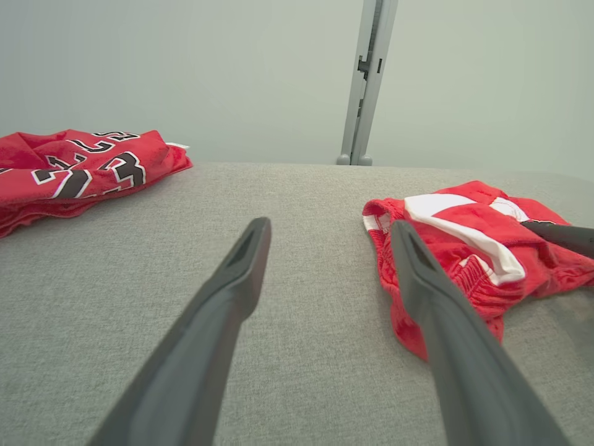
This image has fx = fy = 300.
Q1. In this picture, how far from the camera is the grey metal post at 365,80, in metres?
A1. It's 0.781 metres away.

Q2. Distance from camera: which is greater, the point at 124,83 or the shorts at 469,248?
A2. The more distant is the point at 124,83.

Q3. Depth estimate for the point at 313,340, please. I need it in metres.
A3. Maybe 0.219 metres.

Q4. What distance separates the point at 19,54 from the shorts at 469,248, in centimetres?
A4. roughly 93.2 centimetres

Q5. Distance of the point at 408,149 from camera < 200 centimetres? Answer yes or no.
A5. yes

